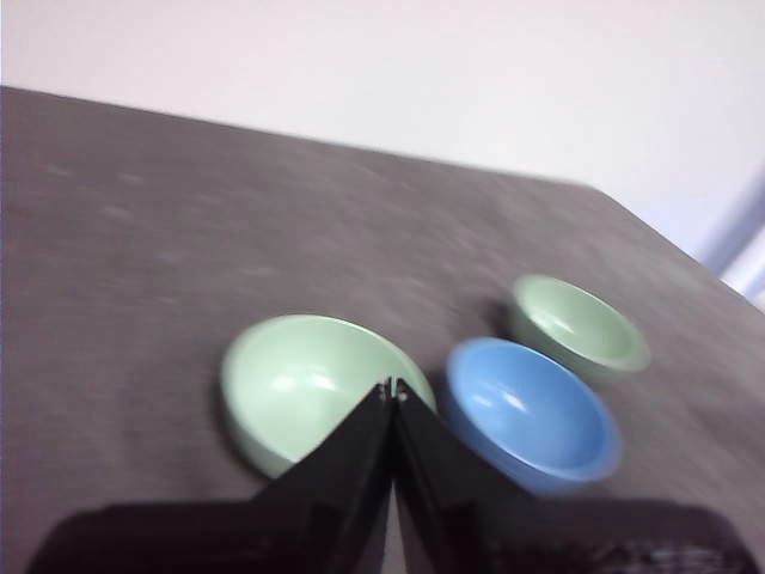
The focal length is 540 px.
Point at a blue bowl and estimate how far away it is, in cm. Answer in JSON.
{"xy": [534, 414], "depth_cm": 47.1}
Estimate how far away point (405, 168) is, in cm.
89.7
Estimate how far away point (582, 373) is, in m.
0.517
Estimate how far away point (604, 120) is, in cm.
104.0
